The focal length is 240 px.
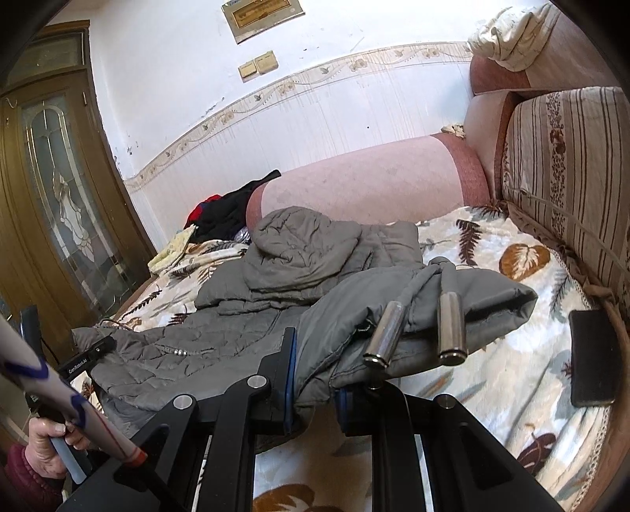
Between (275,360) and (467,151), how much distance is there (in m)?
0.79

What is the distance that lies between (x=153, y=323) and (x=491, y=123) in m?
1.14

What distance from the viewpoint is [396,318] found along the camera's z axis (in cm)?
6.9

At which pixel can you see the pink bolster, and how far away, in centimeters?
(374, 177), 64.0 centimeters

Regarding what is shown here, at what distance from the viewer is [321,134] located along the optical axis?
0.84 metres

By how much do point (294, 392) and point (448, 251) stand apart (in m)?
0.47

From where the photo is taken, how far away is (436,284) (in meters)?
0.07

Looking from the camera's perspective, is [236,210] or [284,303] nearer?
[284,303]

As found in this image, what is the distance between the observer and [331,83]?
0.72 m

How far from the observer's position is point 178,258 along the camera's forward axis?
94.1 centimetres

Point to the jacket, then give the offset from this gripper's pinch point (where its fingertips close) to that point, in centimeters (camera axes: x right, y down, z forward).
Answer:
(275, 275), offset (-6.3, -3.0, 28.6)

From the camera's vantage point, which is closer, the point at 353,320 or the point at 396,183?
the point at 353,320

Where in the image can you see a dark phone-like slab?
(593, 358)

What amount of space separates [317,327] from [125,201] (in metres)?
1.57

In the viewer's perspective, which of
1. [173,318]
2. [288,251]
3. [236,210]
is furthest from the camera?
[236,210]

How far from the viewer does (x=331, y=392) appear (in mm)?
77

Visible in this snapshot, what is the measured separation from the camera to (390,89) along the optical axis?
0.68 meters

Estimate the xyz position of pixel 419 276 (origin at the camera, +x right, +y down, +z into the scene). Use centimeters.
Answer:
(3.8, 0.2, 7.9)

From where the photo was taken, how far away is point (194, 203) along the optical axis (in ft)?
3.79

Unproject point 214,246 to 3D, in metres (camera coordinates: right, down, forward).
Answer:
(-0.368, -0.098, 0.871)
